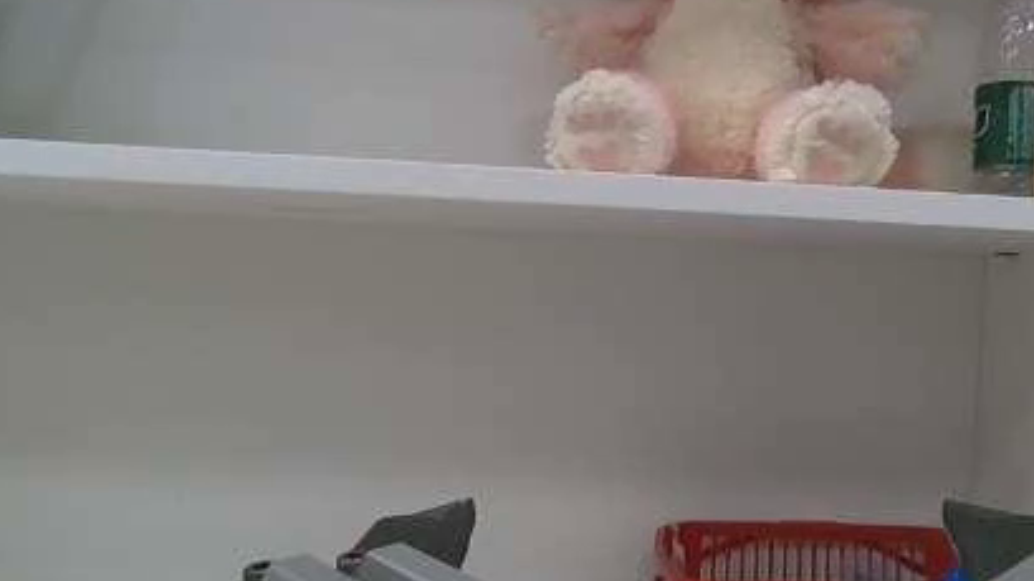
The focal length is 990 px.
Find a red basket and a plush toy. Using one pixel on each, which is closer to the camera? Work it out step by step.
Red basket: pixel (711, 562), depth: about 73.5 cm
Plush toy: pixel (744, 64), depth: about 61.1 cm
Depths: 61.1 < 73.5
Closer: plush toy
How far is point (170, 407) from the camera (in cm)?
71.3
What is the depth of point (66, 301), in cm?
70.7
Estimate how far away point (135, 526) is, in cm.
71.1
